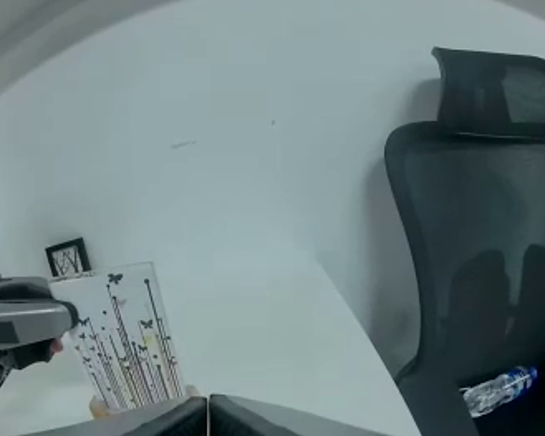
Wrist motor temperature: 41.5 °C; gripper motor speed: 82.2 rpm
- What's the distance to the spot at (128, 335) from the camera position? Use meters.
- The spot at (128, 335) lies at roughly 0.147 metres from the camera.
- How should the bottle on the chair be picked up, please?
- Grip it gently around the middle, since thin clear plastic can crumple if it's squeezed too hard.
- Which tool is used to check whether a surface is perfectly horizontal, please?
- A spirit level
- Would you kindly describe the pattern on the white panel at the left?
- It has thin, dark vertical stems with dots and butterflies.
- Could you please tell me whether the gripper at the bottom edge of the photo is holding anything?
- No, the gripper at the bottom edge doesn't appear to be holding anything.
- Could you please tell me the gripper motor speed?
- The gripper motor speed is 82.2 rpm.
